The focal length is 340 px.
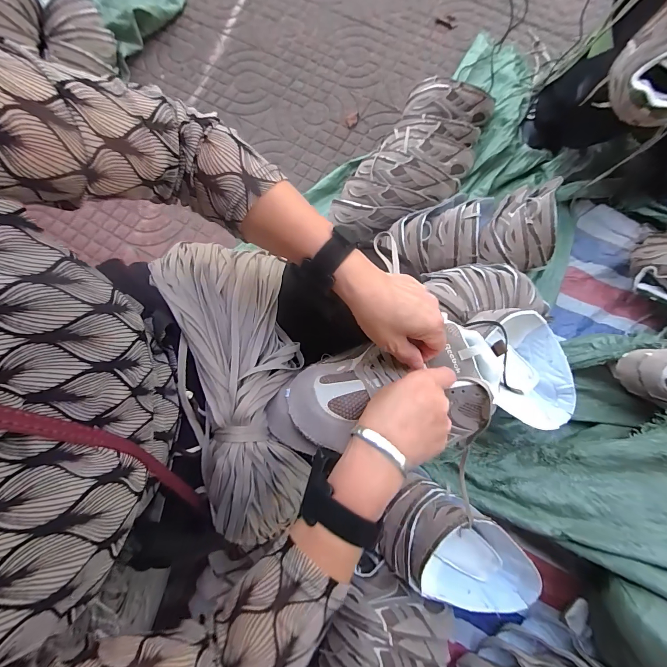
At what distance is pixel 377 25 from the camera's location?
3.619 ft

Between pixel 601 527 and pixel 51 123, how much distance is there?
90.7 centimetres

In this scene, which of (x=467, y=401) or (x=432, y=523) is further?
(x=432, y=523)

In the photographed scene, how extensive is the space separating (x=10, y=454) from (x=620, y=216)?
1265 mm

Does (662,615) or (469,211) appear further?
(469,211)

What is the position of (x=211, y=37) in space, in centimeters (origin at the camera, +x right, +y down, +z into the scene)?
(-40.3, -97.8, 112.2)

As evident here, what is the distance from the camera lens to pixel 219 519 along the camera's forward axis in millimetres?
352

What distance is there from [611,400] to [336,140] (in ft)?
3.262

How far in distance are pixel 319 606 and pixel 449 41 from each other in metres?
1.456

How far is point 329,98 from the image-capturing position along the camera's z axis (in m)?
1.057

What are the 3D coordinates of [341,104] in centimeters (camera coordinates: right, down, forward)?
(2.4, -70.6, 105.0)

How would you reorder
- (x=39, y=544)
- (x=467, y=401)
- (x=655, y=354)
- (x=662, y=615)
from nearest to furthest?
(x=39, y=544) < (x=467, y=401) < (x=662, y=615) < (x=655, y=354)

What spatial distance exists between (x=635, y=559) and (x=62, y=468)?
82.1cm

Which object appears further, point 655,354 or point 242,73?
point 242,73

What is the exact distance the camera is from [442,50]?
1080 mm

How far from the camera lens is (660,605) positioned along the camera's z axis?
1.784 feet

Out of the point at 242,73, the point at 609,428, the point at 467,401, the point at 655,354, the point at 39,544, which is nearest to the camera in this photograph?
the point at 39,544

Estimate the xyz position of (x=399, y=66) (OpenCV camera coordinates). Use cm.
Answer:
(20.9, -84.4, 107.4)

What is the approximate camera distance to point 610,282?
89.2 centimetres

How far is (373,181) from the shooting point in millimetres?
796

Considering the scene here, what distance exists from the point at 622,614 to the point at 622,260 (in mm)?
794

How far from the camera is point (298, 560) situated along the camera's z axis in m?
0.255

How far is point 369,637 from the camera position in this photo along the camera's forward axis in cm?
59.8
